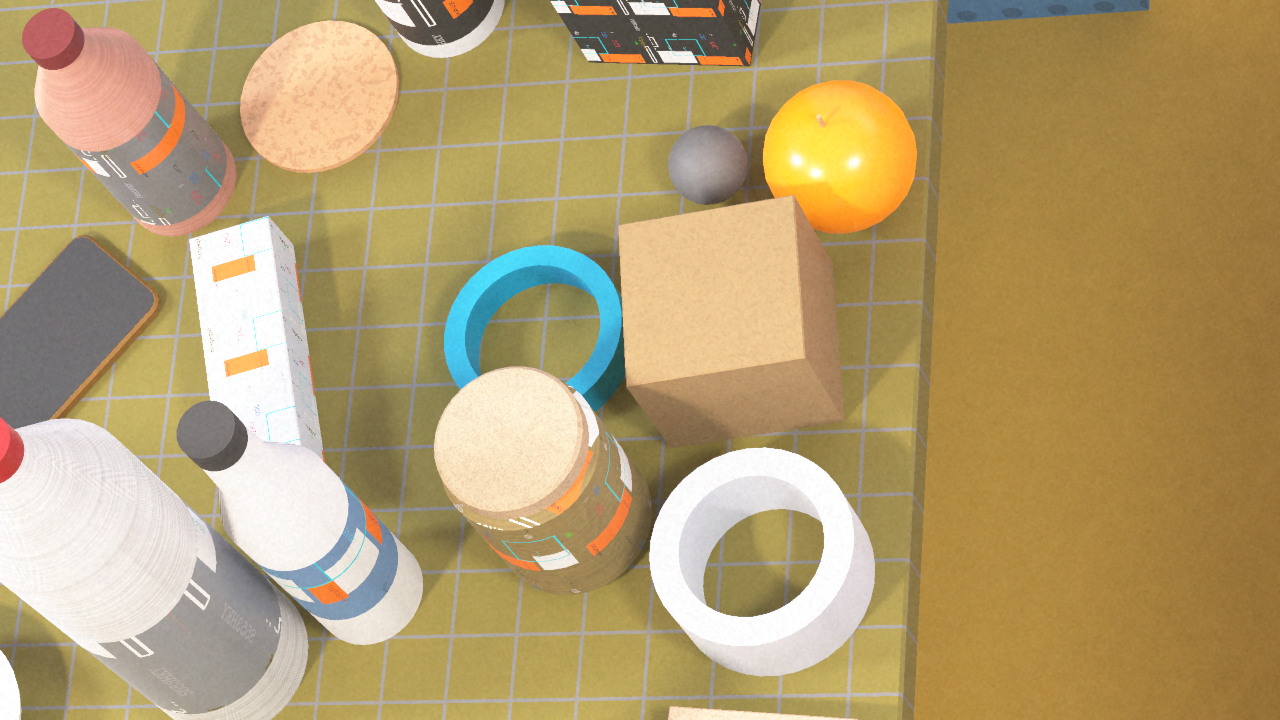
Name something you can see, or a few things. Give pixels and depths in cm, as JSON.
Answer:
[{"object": "coaster", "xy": [319, 96], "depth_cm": 213.3}]

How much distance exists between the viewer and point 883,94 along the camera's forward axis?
1976 mm

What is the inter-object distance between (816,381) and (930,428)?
0.728 meters

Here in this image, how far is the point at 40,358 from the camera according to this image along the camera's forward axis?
2111 millimetres

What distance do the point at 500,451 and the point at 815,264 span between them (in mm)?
202

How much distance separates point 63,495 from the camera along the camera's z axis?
176.8cm

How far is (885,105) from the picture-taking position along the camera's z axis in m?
1.965

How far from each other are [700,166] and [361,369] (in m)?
0.221

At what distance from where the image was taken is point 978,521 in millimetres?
2599

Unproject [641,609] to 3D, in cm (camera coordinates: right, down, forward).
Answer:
(0.1, 12.9, 195.7)

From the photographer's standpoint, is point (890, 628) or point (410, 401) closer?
point (890, 628)

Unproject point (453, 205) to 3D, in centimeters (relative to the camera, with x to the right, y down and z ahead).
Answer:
(-10.3, -8.5, 208.5)

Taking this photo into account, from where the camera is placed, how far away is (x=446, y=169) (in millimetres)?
2095

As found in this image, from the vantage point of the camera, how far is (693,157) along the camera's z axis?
2.005 m

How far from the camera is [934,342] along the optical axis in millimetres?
2662

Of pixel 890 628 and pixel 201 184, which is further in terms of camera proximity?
pixel 201 184

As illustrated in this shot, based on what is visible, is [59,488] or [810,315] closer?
[59,488]

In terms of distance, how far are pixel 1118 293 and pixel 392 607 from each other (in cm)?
83.1
